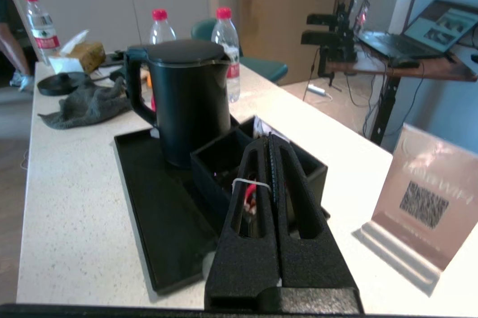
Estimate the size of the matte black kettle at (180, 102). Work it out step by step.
True size ≈ 21.6 cm
Endpoints: (174, 40), (187, 168)
Size in pixels = √((187 - 174)² + (168 - 40)²) = 129 px
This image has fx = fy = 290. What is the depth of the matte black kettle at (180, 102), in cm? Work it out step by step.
Distance from the camera = focal length · true size / size in pixels = 290 · 21.6 / 129 = 48.6 cm
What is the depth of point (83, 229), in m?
0.399
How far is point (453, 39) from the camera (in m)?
1.038
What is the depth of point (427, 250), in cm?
33.6
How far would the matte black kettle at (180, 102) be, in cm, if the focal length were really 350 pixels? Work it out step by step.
Distance from the camera = focal length · true size / size in pixels = 350 · 21.6 / 129 = 58.6 cm
